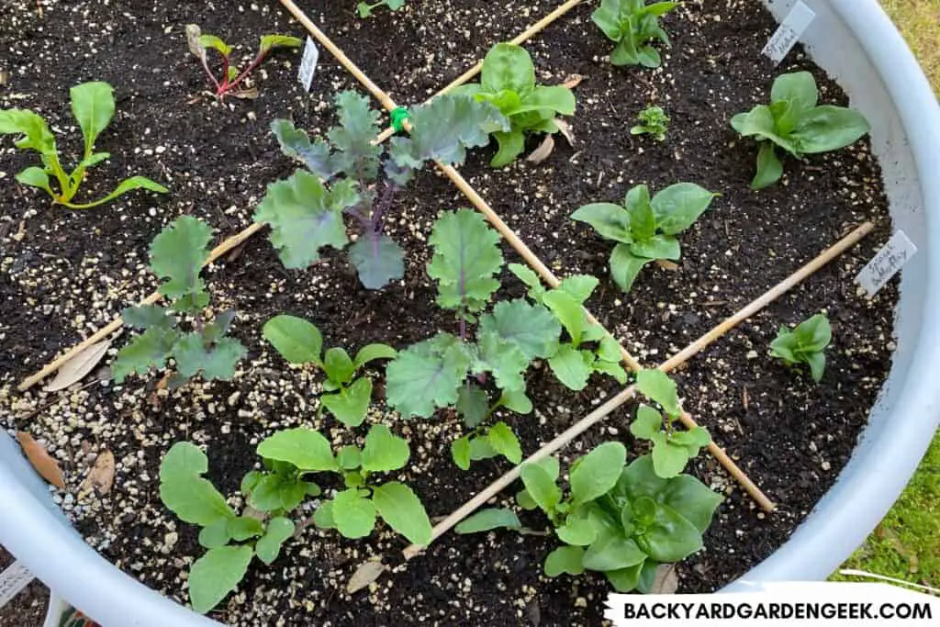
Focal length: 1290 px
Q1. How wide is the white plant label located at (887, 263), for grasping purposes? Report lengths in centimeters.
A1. Roughly 2.1 centimeters.

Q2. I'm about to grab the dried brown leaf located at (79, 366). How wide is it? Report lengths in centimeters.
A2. Roughly 1.6 centimeters.

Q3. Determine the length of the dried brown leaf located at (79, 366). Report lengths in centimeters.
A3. Roughly 5.7 centimeters.

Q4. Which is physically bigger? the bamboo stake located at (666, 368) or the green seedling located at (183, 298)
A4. The bamboo stake.

